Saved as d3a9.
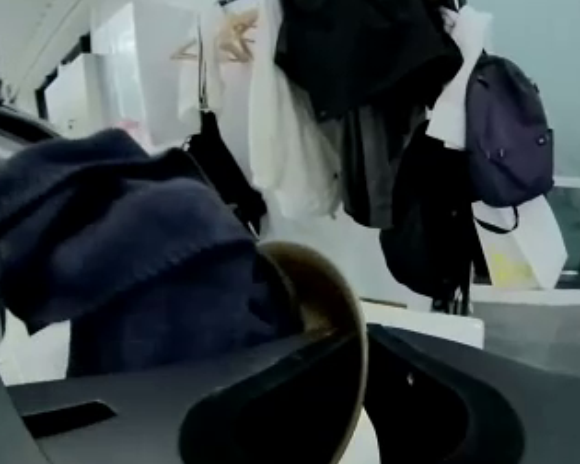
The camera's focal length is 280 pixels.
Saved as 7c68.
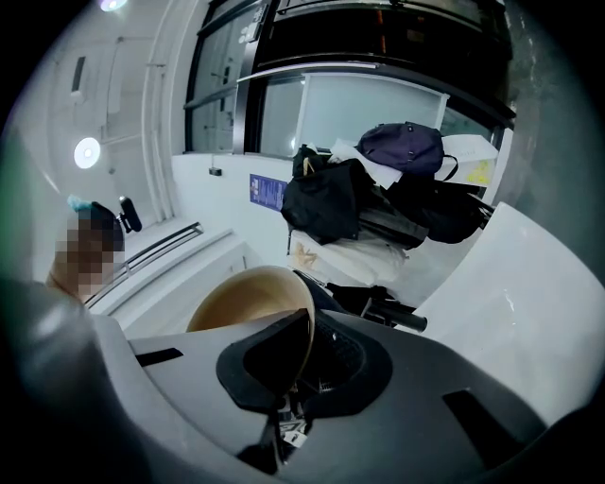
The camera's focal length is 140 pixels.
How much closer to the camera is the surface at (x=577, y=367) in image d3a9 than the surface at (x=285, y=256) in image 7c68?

795 mm.

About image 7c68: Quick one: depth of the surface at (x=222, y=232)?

1737 mm.

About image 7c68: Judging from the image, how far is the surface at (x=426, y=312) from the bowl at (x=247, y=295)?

441 mm.

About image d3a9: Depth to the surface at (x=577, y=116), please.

728 mm.

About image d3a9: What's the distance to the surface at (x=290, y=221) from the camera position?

1406 mm.

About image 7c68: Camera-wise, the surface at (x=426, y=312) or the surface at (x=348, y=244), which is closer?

The surface at (x=426, y=312).

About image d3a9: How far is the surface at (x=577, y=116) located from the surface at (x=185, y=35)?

1874 mm.

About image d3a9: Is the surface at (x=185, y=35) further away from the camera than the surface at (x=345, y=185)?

Yes.

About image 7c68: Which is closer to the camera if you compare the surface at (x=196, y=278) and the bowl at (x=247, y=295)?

The bowl at (x=247, y=295).

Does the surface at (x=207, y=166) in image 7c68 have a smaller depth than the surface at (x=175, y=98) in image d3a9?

No.

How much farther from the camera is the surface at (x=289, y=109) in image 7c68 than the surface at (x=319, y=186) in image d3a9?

271 mm.

